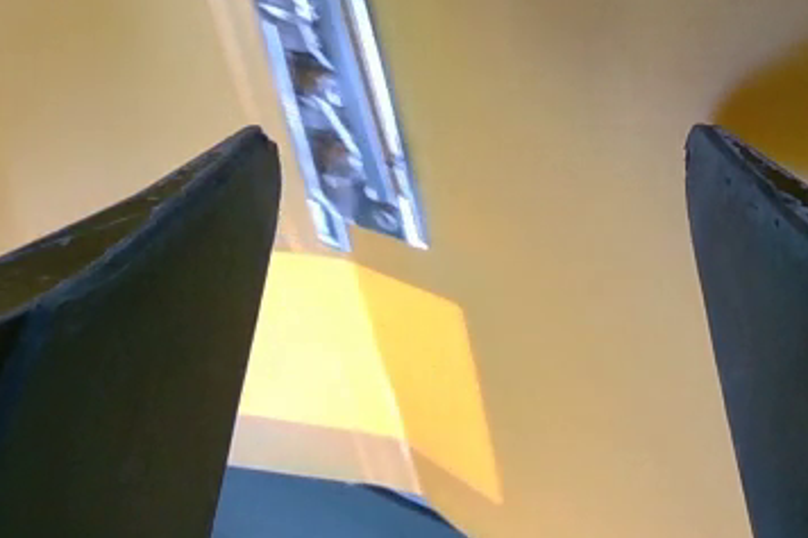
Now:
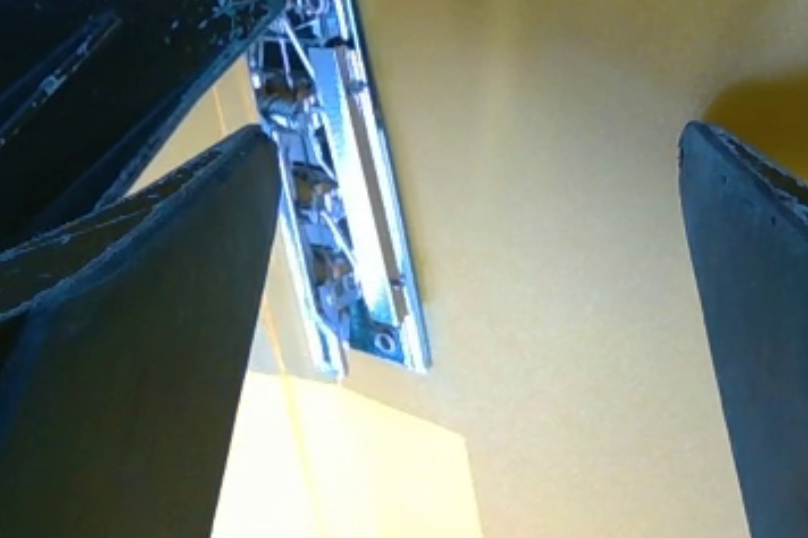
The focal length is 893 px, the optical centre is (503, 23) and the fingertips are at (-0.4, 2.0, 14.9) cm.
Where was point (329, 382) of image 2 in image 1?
[337, 257]
